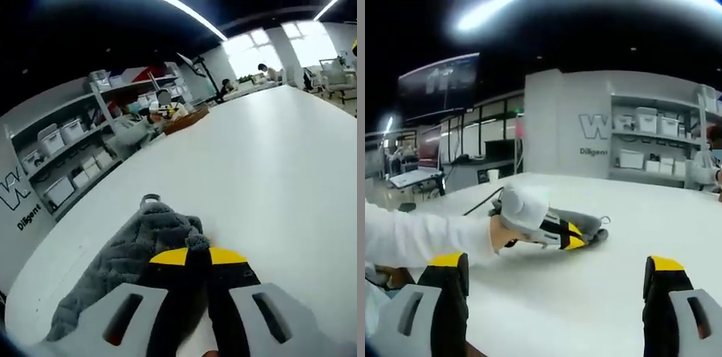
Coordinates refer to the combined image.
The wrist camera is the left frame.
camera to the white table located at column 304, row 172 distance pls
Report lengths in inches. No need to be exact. about 6 in
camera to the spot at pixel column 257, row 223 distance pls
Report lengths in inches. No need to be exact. about 6 in
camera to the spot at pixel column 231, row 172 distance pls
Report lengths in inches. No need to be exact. about 10 in
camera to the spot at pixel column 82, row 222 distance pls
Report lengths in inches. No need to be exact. about 17 in
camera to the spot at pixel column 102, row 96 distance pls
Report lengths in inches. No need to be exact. about 86 in
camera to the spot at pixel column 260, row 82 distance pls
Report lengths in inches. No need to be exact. about 96 in
